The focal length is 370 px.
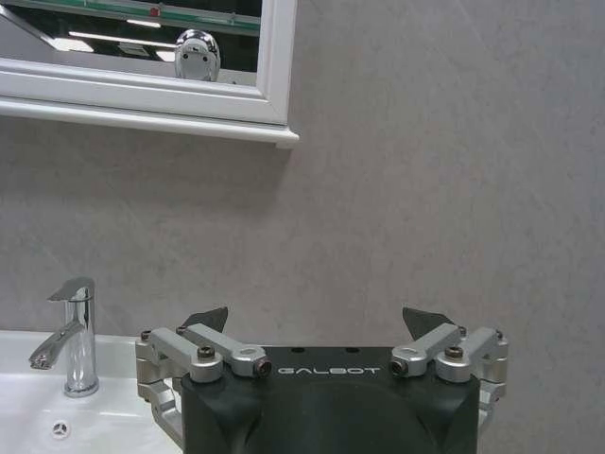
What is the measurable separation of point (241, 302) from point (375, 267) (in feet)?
0.827

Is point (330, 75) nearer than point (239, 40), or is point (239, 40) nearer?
point (239, 40)

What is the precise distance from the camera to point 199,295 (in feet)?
2.158

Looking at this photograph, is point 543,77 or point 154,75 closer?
point 154,75

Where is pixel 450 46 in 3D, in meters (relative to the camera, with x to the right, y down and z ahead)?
(0.260, -0.312, 0.624)

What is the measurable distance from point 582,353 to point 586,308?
0.304ft

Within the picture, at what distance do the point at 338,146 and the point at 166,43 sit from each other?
312 mm

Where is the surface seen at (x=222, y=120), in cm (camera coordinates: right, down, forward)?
(-10.7, -15.3, 51.7)

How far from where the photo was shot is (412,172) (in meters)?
0.653

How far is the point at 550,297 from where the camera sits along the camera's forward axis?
0.706m

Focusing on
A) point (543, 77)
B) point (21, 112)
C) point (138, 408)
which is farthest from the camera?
point (543, 77)

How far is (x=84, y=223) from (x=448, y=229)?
64.2 cm

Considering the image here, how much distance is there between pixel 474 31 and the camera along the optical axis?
24.52 inches

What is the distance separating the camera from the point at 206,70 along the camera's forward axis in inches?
21.61

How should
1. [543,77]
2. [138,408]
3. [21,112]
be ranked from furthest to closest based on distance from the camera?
[543,77] → [138,408] → [21,112]

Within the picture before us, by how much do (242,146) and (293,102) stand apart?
11.3cm

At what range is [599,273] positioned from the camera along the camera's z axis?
0.706 meters

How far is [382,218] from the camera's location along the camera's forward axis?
661mm

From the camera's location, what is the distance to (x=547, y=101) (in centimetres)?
65.0

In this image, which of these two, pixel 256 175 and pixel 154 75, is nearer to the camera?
pixel 154 75

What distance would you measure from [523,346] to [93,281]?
2.601 ft

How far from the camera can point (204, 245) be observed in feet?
2.116

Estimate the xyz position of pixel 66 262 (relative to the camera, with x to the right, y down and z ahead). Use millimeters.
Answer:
(-401, 58, 630)
